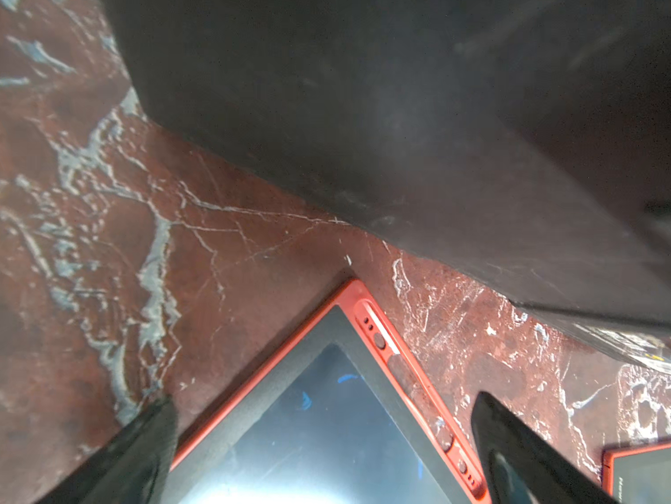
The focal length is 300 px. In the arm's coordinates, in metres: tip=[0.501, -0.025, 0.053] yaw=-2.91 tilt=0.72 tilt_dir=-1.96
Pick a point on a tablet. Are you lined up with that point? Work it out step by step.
Tablet: pixel (337, 427)
Going straight down, the gripper lands at: (294, 379)
Offset right in the image ≈ 0.019 m
Offset up in the image ≈ -0.022 m
Image right, in the arm's axes = (cos(yaw), sin(yaw)) = (cos(-2.91), sin(-2.91)) = (-0.973, -0.230)
Image up, in the arm's axes = (-sin(yaw), cos(yaw)) = (0.230, -0.973)
Move = offset right × image right + offset up × image up = 0.019 × (-0.973, -0.230) + (-0.022) × (0.230, -0.973) = (-0.024, 0.017) m
New position = tip + move = (0.501, -0.025) + (-0.024, 0.017) = (0.477, -0.008) m
Distance to move = √((-0.024)² + 0.017²) = 0.029 m
Lined up (within 0.02 m)? 0.029 ≥ 0.02, so no
